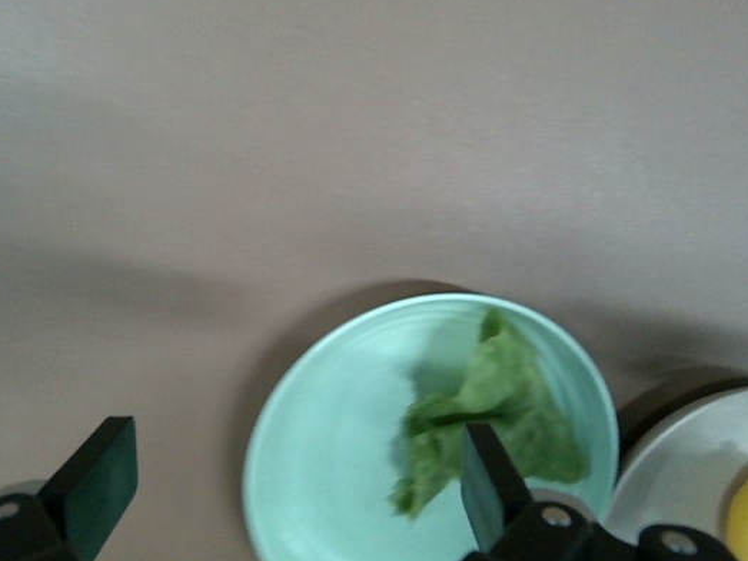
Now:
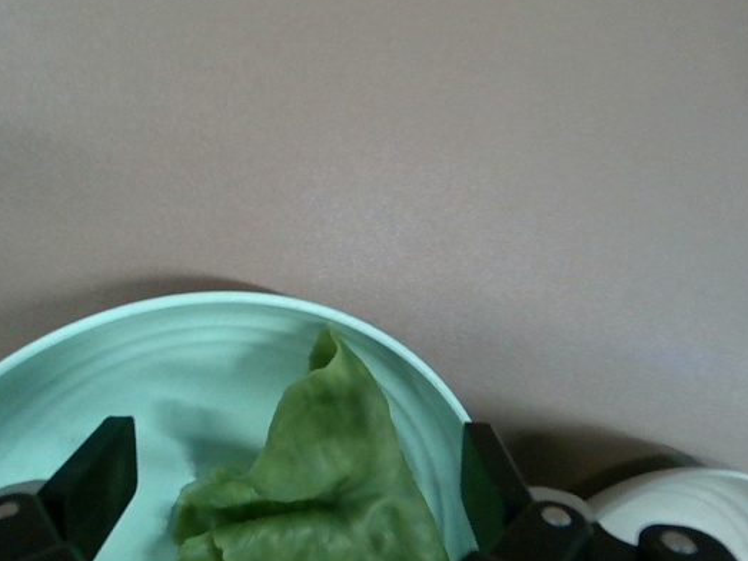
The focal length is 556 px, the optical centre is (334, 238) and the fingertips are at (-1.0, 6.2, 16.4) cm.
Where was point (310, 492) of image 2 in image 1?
[488, 407]
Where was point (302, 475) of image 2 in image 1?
[483, 398]
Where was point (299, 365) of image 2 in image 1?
[475, 329]
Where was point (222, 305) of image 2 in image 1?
[427, 302]
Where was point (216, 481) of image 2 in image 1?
[429, 402]
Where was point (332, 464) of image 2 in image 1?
[501, 390]
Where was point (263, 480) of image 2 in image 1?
[460, 401]
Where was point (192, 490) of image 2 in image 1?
[414, 407]
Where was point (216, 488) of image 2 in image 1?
[430, 406]
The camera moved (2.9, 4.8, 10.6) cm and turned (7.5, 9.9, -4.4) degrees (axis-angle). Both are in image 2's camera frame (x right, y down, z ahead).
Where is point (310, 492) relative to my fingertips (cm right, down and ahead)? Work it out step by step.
In image 1: (488, 407)
Lens distortion: small
Without the rotation = (488, 407) rotated by (-7.5, -9.9, 4.4) degrees = (377, 492)
Parallax in x = 377 − 310 = 67 px
Pixels from centre = 377 − 334 = 43 px
Depth = (focal length × move right − pixels from centre × move ahead) / parallax = (556 × 2.9 − 43 × 10.6) / 67 = (1612.4 − 455.8) / 67 = 1156.6 / 67 = 17.3 cm
Right of the camera = (x − centre x) × depth / focal length = (310 − 334) × 17.3 / 556 = -0.7 cm
Down from the camera = (y − centre y) × depth / focal length = (492 − 238) × 17.3 / 556 = 7.9 cm
Offset = (right, down, depth) − fingertips = (-0.7, 7.9, 17.3) − (-1.0, 6.2, 16.4) = (0.3, 1.7, 0.9) cm
Would the fingertips close on that exact spot? maybe
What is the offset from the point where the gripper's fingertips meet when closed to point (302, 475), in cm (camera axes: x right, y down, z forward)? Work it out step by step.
In image 1: (483, 398)
Lens distortion: small
Without the rotation = (483, 398) rotated by (-7.5, -9.9, 4.4) degrees = (373, 482)
Parallax in x = 373 − 302 = 71 px
Pixels from centre = 373 − 334 = 39 px
Depth = (focal length × move right − pixels from centre × move ahead) / parallax = (556 × 2.9 − 39 × 10.6) / 71 = (1612.4 − 413.4) / 71 = 1199 / 71 = 16.9 cm
Right of the camera = (x − centre x) × depth / focal length = (302 − 334) × 16.9 / 556 = -1.0 cm
Down from the camera = (y − centre y) × depth / focal length = (475 − 238) × 16.9 / 556 = 7.2 cm
Offset = (right, down, depth) − fingertips = (-1.0, 7.2, 16.9) − (-1.0, 6.2, 16.4) = (0.0, 1.0, 0.5) cm
Would the fingertips close on that exact spot? maybe
